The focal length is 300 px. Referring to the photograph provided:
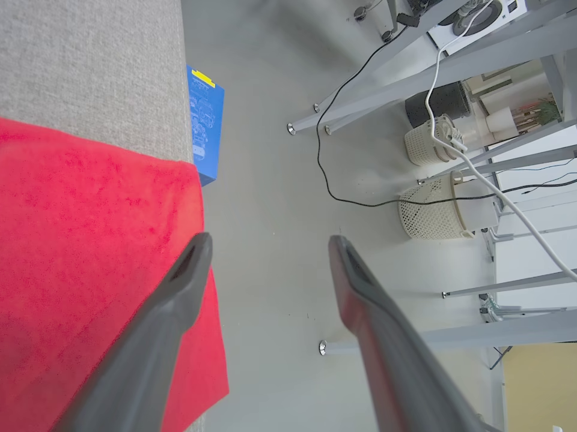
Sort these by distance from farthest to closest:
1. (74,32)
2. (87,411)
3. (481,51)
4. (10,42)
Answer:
(481,51) > (74,32) > (10,42) > (87,411)

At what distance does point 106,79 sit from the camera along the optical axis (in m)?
0.166

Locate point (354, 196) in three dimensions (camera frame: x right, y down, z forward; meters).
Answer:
(0.313, -0.093, 1.453)

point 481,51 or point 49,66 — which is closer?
point 49,66

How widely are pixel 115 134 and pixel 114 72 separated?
0.151 ft

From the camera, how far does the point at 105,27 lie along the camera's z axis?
0.180 metres

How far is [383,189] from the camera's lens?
172.5 centimetres

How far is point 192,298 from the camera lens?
8.5 cm

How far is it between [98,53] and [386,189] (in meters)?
1.736

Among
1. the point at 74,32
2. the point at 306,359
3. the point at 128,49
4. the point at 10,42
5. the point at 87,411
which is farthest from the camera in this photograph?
the point at 306,359

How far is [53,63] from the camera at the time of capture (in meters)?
0.148

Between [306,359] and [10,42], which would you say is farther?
[306,359]

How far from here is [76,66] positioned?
156 millimetres

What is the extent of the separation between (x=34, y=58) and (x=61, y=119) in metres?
0.037

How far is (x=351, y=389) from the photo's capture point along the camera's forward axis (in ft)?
3.166

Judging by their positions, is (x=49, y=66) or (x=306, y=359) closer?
(x=49, y=66)

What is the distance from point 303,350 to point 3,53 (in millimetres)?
917

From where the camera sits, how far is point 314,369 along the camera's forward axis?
90.7 cm

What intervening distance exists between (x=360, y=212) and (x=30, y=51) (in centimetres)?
143.7

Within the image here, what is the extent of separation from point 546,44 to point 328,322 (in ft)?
2.782

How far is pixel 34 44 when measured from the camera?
5.59 inches

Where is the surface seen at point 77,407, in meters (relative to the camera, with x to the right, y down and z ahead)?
(-0.039, 0.036, 0.050)

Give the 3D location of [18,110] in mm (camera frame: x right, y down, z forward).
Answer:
(-134, -53, 130)
